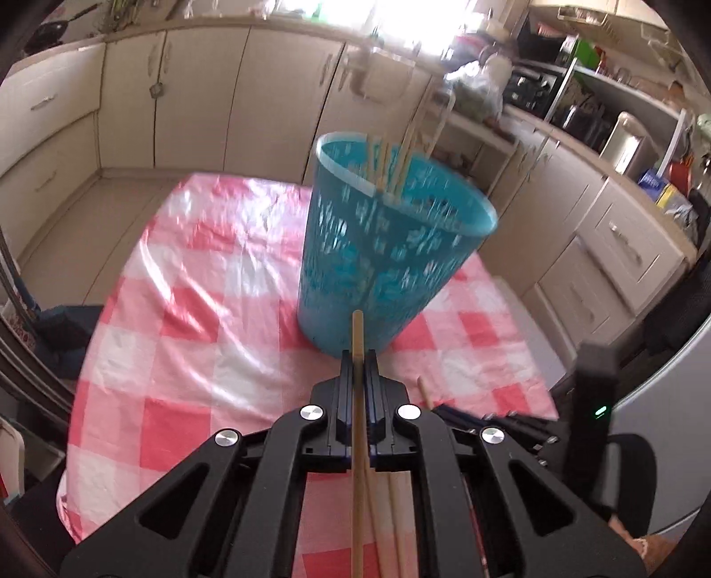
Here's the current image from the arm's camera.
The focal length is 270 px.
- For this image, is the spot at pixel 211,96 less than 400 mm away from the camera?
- no
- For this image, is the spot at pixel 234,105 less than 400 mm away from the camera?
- no
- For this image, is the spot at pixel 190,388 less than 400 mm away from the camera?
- yes
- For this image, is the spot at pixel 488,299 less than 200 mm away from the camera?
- no
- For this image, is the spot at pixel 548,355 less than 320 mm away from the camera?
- no
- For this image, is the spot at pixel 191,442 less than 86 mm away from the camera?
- no
